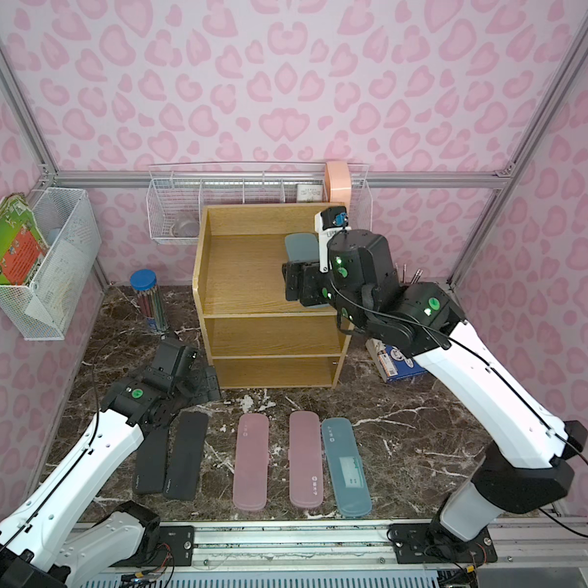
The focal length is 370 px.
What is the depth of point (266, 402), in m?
0.961
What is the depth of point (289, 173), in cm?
97.9
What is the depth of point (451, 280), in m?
1.251
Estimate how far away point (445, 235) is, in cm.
114.5
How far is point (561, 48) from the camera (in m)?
0.770
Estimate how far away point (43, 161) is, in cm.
91.5
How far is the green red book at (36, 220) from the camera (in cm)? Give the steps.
Edges: (24, 193), (49, 246)
True span ≈ 13.0 cm
Apparent span = √((49 − 24)² + (246 − 193)²) = 59 px
Depth = focal length × true span / apparent span = 370 × 13.0 / 59 = 81.5 cm
